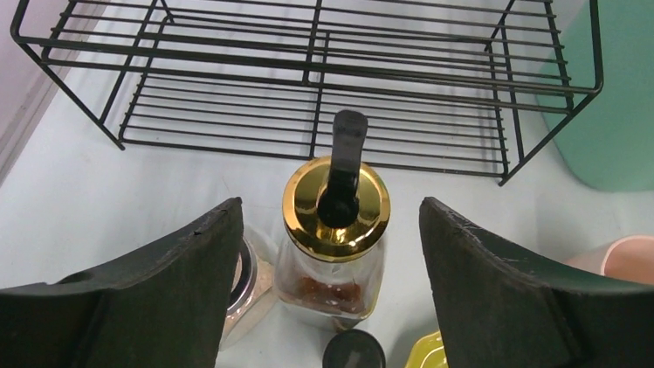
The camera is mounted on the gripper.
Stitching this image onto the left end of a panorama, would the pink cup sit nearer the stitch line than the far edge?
yes
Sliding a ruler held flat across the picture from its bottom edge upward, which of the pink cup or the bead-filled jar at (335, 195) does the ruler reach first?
the pink cup
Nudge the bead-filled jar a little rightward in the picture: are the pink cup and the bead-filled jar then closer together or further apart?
closer together
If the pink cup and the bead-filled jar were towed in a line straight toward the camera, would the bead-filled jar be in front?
yes
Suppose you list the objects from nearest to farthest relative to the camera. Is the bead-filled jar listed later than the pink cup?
no
